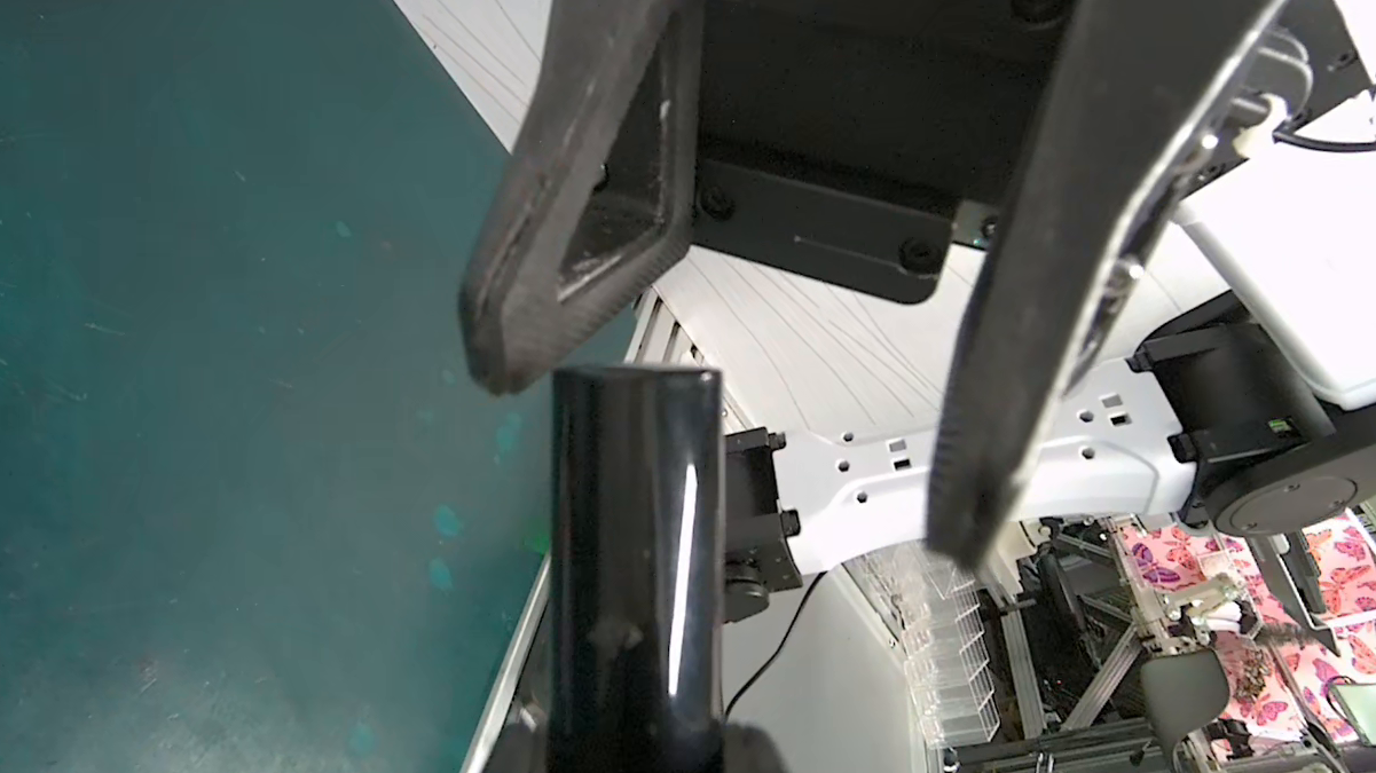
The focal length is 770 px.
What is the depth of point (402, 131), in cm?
53.5
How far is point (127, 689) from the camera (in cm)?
27.7
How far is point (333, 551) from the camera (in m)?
0.365
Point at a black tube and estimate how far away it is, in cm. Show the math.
Location: (638, 464)
Edges: (551, 703), (720, 705)
Size in the image = √((720 - 551)² + (705 - 703)²) = 169 px
Real size ≈ 1.7 cm
Distance = focal length × real size / size in the image = 770 × 1.7 / 169 = 7.7 cm
